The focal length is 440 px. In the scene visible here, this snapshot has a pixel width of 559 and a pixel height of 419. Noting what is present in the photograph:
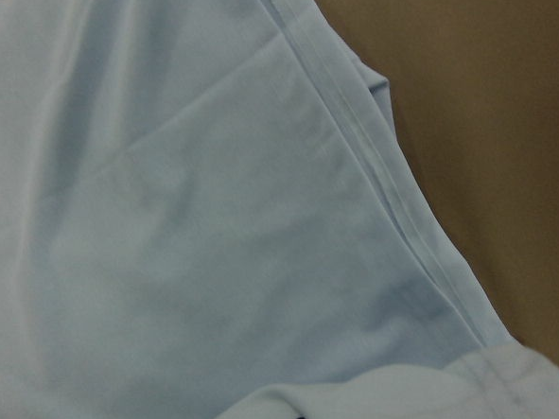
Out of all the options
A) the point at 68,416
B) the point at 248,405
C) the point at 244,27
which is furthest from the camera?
the point at 68,416

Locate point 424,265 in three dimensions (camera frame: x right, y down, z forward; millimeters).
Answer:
(75, 29, 227)

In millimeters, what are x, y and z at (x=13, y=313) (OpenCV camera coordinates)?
(-169, 66, 281)

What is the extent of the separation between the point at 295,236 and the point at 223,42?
117mm

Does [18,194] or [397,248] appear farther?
[18,194]

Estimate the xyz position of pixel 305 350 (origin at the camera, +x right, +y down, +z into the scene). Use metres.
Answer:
(0.014, 0.077, 0.239)

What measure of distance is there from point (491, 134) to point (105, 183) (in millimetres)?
219

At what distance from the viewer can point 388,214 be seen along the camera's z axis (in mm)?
231

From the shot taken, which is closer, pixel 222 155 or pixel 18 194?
pixel 222 155

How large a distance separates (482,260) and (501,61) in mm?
102

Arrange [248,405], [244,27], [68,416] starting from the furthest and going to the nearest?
1. [68,416]
2. [244,27]
3. [248,405]

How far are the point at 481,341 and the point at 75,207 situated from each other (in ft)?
0.80

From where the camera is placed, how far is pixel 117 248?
0.27 m

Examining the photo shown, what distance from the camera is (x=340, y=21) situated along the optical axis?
23.5 centimetres

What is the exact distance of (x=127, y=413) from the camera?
264 mm

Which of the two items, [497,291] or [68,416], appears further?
[68,416]

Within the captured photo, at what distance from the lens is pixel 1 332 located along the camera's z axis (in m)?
0.28

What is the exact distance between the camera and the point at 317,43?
0.779 ft

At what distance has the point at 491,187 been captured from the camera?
0.22 m

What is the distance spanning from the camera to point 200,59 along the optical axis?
0.25 m

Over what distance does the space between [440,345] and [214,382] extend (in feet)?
0.42

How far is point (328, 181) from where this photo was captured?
0.23 metres

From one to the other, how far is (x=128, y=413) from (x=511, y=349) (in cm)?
21.6
